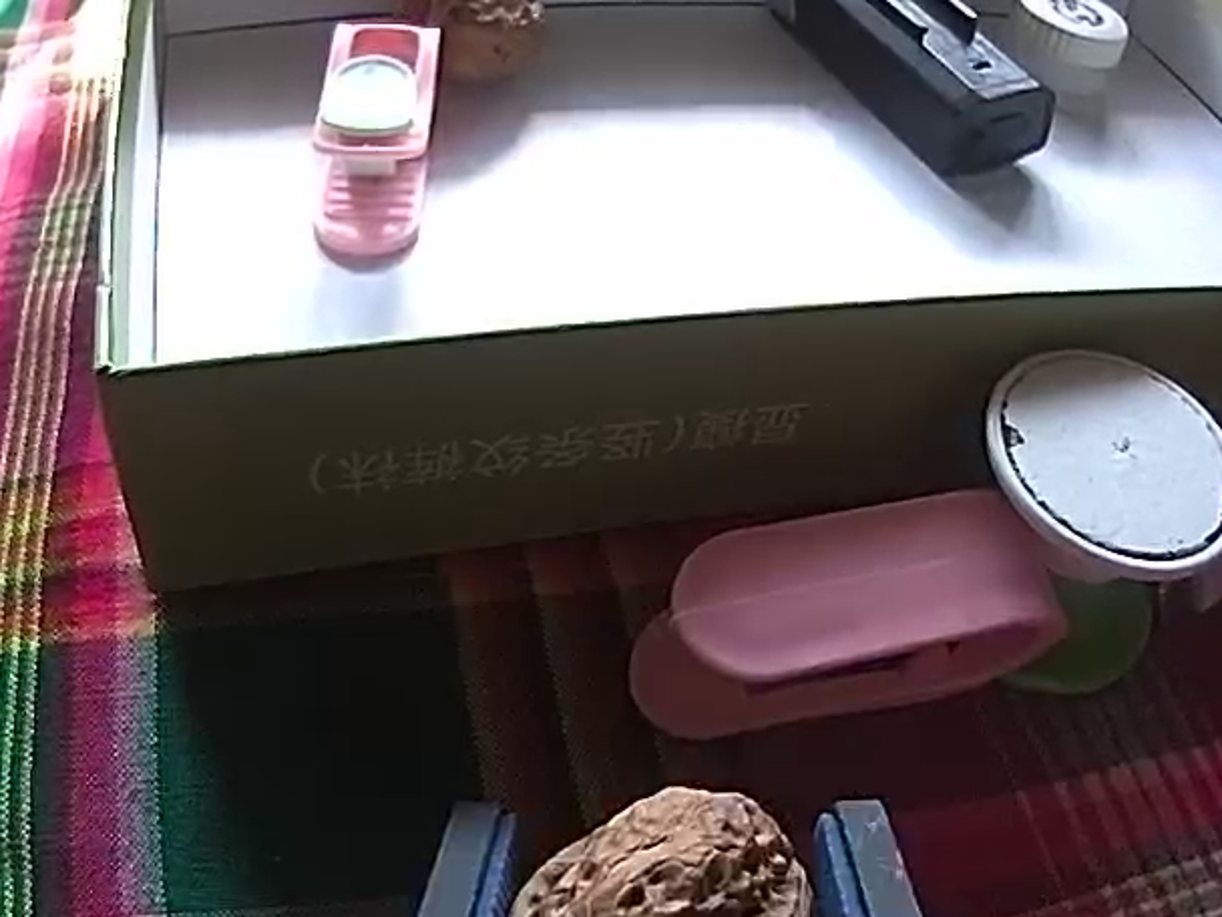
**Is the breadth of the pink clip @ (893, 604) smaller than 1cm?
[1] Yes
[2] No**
2

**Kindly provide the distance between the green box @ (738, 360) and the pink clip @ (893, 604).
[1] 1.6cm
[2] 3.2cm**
2

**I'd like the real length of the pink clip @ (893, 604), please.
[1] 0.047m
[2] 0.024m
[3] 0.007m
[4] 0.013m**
1

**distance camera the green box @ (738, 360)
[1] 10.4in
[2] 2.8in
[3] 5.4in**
3

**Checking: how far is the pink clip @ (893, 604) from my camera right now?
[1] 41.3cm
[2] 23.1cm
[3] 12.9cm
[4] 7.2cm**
3

